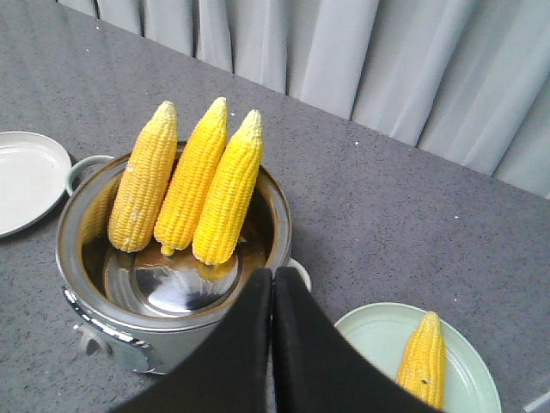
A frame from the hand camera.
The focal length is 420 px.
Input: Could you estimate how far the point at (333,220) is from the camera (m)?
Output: Close to 0.623 meters.
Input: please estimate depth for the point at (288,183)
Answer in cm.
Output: It's roughly 66.4 centimeters from the lens.
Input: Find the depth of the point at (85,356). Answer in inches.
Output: Roughly 18.8 inches.
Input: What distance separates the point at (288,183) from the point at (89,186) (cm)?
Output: My estimate is 29.8 centimeters.
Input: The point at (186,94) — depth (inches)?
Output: It's 30.9 inches away.
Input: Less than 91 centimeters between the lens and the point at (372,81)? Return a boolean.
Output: True
